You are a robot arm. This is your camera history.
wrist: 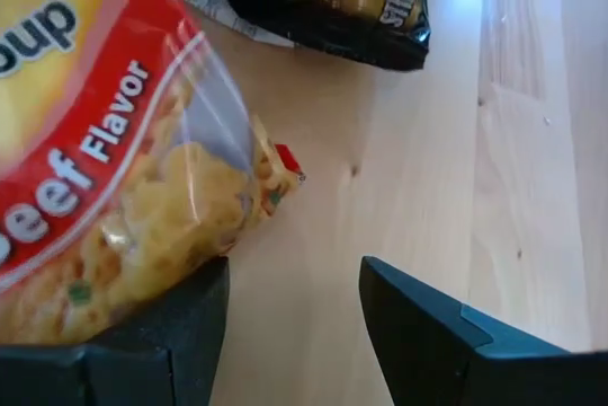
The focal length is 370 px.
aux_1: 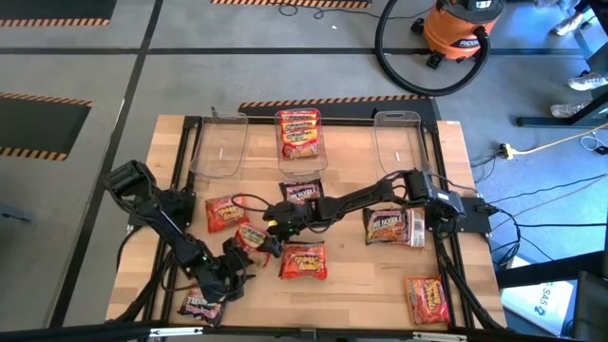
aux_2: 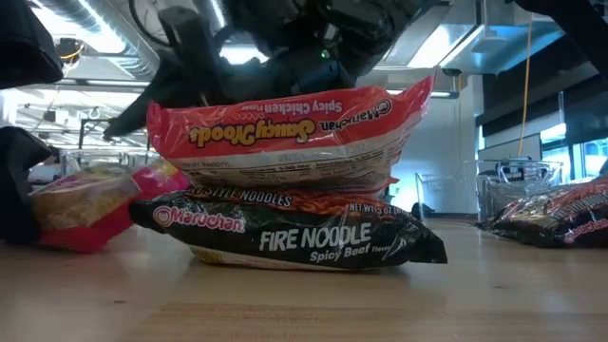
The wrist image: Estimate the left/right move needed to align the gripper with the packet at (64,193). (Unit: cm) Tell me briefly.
Just about 4.7 cm to the left.

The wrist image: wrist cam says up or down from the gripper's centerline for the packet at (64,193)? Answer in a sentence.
Head up to aim at the packet at (64,193).

